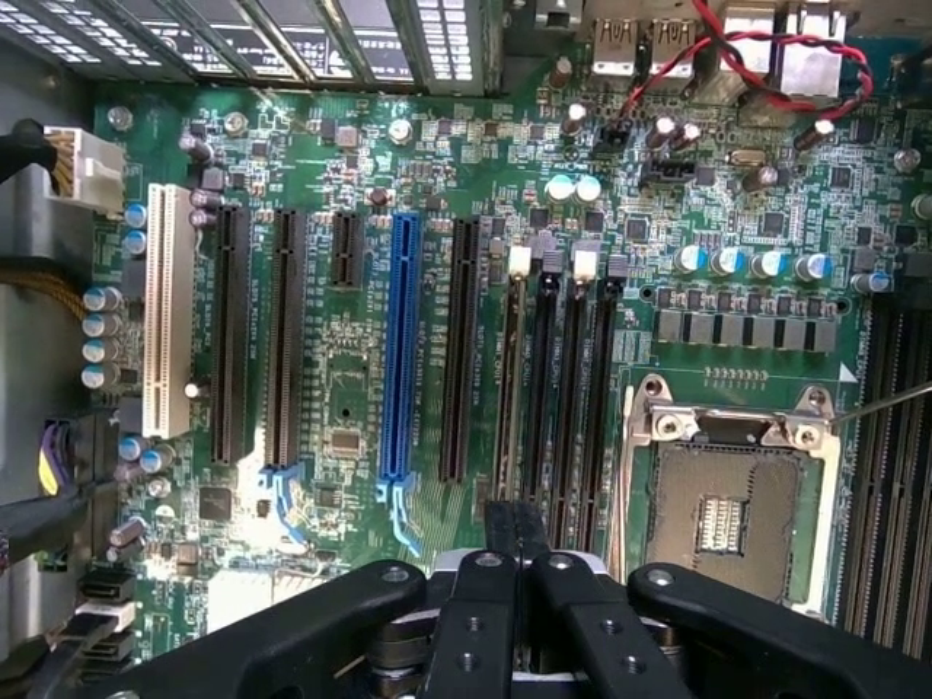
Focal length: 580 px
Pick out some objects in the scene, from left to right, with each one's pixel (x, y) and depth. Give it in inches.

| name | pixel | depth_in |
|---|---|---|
| silver cylindrical capacitor | [95, 325] | 7.8 |
| silver cylindrical capacitor | [95, 350] | 7.8 |
| silver cylindrical capacitor | [98, 376] | 7.8 |
| silver cylindrical capacitor | [133, 529] | 8.1 |
| silver cylindrical capacitor | [159, 457] | 7.9 |
| white expansion slot | [171, 255] | 7.4 |
| silver cylindrical capacitor | [195, 147] | 7.5 |
| black expansion slot | [232, 289] | 7.6 |
| black expansion slot | [289, 252] | 7.6 |
| black expansion slot | [466, 233] | 7.6 |
| black memory slot | [548, 287] | 7.4 |
| black memory slot | [577, 294] | 7.6 |
| black memory slot | [605, 326] | 7.7 |
| silver cylindrical capacitor | [663, 128] | 7.2 |
| silver cylindrical capacitor | [686, 134] | 7.2 |
| silver cylindrical capacitor | [724, 261] | 7.4 |
| silver cylindrical capacitor | [762, 178] | 7.2 |
| silver cylindrical capacitor | [813, 267] | 7.3 |
| silver cylindrical capacitor | [817, 133] | 7.1 |
| silver cylindrical capacitor | [871, 283] | 7.4 |

